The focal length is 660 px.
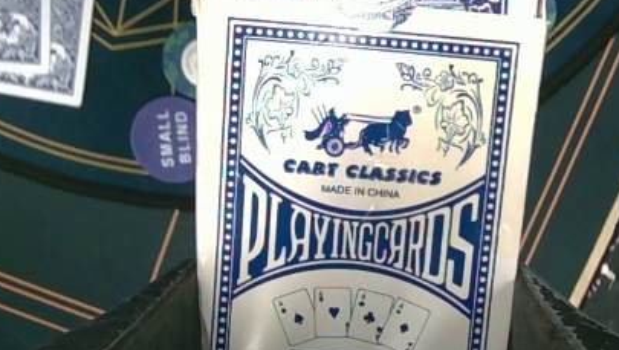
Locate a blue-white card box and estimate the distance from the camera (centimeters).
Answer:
(352, 239), 12.5 centimeters

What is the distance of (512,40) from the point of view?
4.56 inches

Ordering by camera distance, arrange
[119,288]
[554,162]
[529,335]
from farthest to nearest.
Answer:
[119,288]
[554,162]
[529,335]

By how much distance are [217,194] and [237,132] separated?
0.041 feet

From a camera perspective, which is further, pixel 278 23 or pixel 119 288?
pixel 119 288

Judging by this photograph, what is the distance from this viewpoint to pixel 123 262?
1.291 ft

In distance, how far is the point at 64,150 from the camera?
38.2cm

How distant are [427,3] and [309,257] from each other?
0.171 feet

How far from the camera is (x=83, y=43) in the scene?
36.9cm

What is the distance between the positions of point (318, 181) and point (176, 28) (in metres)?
0.261

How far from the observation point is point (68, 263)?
0.397 metres

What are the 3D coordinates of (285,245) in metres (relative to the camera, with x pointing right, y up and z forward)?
(-0.004, -0.013, 0.127)

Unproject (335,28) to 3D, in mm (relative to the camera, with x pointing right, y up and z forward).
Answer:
(5, 26, 118)

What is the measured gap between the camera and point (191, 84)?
1.172 feet

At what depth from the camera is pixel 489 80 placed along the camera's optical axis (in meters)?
0.117

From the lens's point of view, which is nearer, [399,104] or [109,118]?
[399,104]

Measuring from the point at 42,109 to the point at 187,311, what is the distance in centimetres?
28.9

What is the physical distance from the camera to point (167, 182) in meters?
0.380
